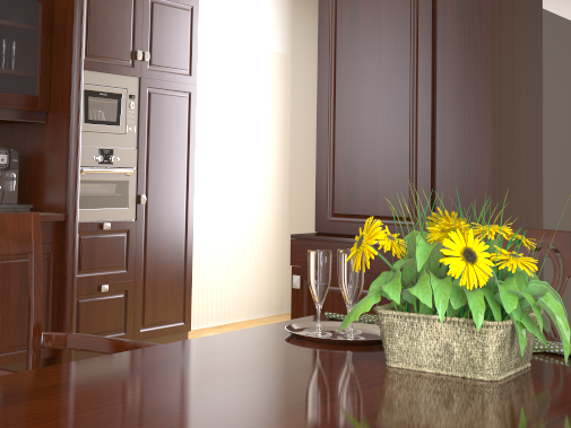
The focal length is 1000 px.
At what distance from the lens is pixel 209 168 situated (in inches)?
267

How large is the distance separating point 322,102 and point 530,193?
897mm

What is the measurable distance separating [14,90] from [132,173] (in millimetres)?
855

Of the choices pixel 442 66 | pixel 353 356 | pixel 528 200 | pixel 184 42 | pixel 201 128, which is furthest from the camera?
pixel 201 128

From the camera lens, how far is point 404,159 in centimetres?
392

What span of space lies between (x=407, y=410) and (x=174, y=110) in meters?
4.40

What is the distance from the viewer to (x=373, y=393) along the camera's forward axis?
1.35m

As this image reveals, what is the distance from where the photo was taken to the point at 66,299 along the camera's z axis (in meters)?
4.80

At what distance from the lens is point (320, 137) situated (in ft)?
13.5

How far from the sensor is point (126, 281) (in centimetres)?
525

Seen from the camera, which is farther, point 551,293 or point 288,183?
point 288,183

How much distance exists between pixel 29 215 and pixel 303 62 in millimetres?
5798

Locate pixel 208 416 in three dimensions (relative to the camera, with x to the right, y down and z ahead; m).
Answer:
(-0.09, 0.23, 1.19)

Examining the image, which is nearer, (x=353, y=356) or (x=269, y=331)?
(x=353, y=356)

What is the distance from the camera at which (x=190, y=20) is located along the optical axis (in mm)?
5618

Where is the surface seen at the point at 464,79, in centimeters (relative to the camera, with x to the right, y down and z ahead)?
(67, -51, 380)

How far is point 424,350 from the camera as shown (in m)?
1.51

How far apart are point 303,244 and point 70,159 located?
4.64ft

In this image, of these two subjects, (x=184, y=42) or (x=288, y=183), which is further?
(x=288, y=183)

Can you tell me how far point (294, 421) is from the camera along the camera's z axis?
1.18 meters

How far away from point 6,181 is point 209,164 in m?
2.20

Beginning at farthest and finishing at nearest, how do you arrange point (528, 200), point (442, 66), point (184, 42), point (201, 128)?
point (201, 128)
point (184, 42)
point (528, 200)
point (442, 66)

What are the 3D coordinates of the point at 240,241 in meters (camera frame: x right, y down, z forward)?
(-0.32, 0.19, 7.14)
